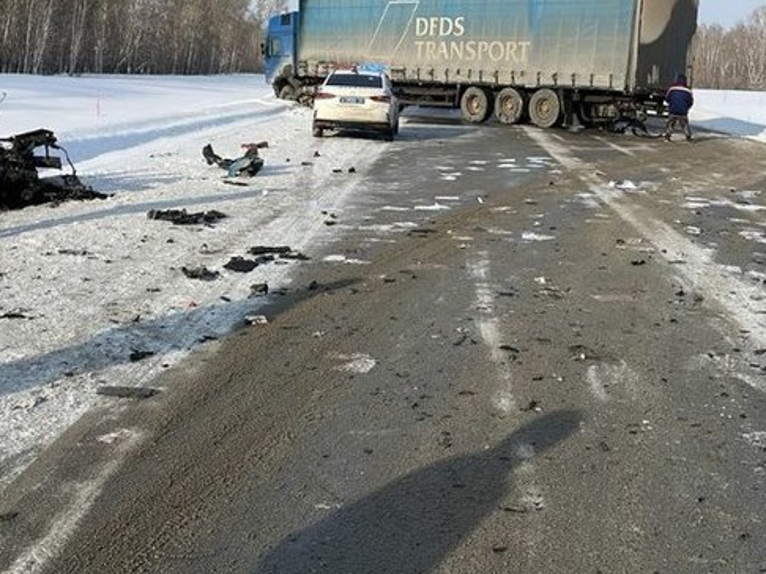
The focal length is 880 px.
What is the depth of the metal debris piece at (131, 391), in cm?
477.5
